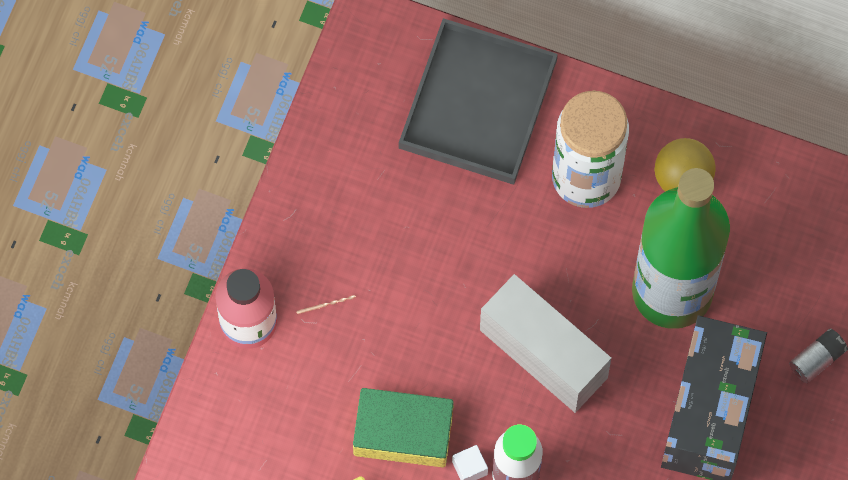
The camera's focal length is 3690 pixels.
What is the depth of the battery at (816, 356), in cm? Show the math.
Actual size ≈ 5.4 cm
Endpoints: (795, 374), (841, 337)
Size in the image = sqrt((841 - 795)^2 + (374 - 337)^2) = 59 px
Depth = focal length * actual size / size in the image = 3690 * 5.4 / 59 = 337.7 cm
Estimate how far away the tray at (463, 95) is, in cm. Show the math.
Actual size ≈ 11.6 cm
Endpoints: (420, 81), (535, 120)
Size in the image = sqrt((535 - 420)^2 + (120 - 81)^2) = 121 px
Depth = focal length * actual size / size in the image = 3690 * 11.6 / 121 = 353.8 cm
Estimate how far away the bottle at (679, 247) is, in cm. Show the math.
Actual size ≈ 7.3 cm
Endpoints: (641, 239), (723, 256)
Size in the image = sqrt((723 - 641)^2 + (256 - 239)^2) = 84 px
Depth = focal length * actual size / size in the image = 3690 * 7.3 / 84 = 320.7 cm
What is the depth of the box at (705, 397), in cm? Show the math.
Actual size ≈ 6.5 cm
Endpoints: (679, 391), (749, 408)
Size in the image = sqrt((749 - 679)^2 + (408 - 391)^2) = 72 px
Depth = focal length * actual size / size in the image = 3690 * 6.5 / 72 = 333.1 cm
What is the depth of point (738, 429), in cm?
331.1
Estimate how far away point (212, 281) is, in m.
4.313
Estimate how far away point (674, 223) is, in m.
3.211
